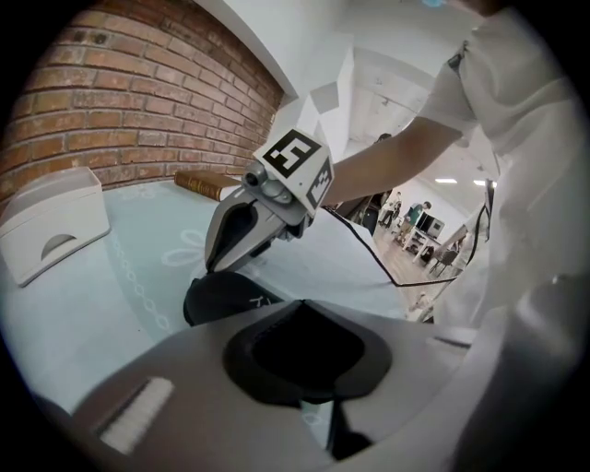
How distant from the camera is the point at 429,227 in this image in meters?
2.741

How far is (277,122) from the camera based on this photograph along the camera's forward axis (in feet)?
2.849

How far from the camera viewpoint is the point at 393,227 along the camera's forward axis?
14.615ft

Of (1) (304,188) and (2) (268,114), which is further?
(2) (268,114)

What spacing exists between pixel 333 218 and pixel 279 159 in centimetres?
52.6

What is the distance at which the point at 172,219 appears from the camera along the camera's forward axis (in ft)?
0.749

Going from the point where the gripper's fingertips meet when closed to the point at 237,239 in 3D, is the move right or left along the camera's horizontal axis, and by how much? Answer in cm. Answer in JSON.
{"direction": "left", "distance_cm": 7.9}

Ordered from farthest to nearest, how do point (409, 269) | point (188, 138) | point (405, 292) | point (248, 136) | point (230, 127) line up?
1. point (409, 269)
2. point (405, 292)
3. point (248, 136)
4. point (230, 127)
5. point (188, 138)

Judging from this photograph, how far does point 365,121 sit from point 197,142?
4834 millimetres

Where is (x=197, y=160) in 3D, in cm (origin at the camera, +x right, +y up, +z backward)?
(-47.2, 33.6, -52.8)

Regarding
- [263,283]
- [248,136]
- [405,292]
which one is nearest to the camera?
[263,283]

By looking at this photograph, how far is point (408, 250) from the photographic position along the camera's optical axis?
3.496 m

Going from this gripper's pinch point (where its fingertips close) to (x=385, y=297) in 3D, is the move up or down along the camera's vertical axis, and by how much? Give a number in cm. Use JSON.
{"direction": "down", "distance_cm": 8.2}

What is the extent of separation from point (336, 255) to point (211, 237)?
10.80 inches

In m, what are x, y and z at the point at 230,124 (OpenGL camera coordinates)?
(-0.358, 0.563, -0.578)

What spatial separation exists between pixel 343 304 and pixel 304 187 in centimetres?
18.5

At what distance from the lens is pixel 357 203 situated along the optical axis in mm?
810

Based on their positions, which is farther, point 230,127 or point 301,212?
point 230,127

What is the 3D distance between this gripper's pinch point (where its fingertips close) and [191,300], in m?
0.099

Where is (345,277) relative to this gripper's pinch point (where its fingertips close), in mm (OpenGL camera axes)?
(87, -37, -160)

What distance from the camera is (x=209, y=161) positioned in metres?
0.591

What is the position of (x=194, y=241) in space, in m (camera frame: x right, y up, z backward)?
(-0.178, -0.015, -0.208)

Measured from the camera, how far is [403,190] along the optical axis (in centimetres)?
436.4

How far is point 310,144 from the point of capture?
140 millimetres

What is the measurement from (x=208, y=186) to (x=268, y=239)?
33.7 cm

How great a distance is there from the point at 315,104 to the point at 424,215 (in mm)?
3690

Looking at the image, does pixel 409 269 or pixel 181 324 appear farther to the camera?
pixel 409 269
